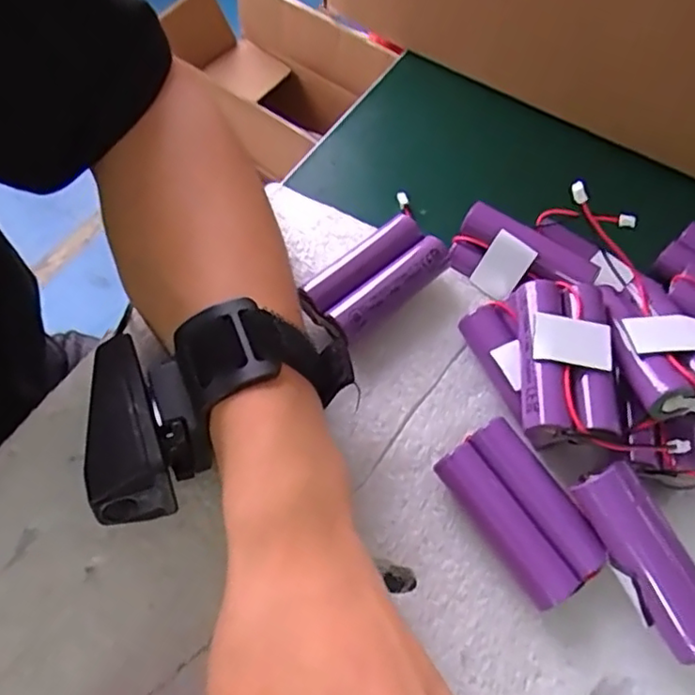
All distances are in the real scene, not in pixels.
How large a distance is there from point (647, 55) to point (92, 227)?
3.556ft

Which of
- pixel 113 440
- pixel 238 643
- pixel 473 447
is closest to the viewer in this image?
pixel 238 643

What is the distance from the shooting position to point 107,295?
120.4 cm

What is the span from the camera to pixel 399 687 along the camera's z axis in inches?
6.65

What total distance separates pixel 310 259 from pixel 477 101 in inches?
6.68

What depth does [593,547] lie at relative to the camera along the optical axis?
0.754 ft

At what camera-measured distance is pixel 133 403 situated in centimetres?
23.0

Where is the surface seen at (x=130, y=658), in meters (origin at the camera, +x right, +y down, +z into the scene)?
(-0.078, 0.112, 0.225)

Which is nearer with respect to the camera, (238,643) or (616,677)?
(238,643)

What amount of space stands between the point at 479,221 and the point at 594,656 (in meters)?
0.188

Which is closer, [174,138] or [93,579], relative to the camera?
[93,579]

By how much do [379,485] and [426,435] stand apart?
0.030 meters

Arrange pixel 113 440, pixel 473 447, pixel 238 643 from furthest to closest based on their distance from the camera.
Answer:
pixel 473 447, pixel 113 440, pixel 238 643

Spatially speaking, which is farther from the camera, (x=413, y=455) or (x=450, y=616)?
(x=413, y=455)

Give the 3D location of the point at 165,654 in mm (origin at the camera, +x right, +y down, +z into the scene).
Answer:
(-66, 111, 227)

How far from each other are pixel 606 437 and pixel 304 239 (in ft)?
0.559

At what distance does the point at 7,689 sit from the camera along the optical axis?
0.219 meters

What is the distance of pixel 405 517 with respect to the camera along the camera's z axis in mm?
253

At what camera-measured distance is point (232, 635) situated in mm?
176

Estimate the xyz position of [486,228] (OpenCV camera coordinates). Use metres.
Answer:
(0.066, -0.056, 0.297)

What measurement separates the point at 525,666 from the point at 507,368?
0.112 m

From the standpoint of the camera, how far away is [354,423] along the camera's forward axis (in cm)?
27.0

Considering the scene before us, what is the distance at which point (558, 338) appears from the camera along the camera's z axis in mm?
248
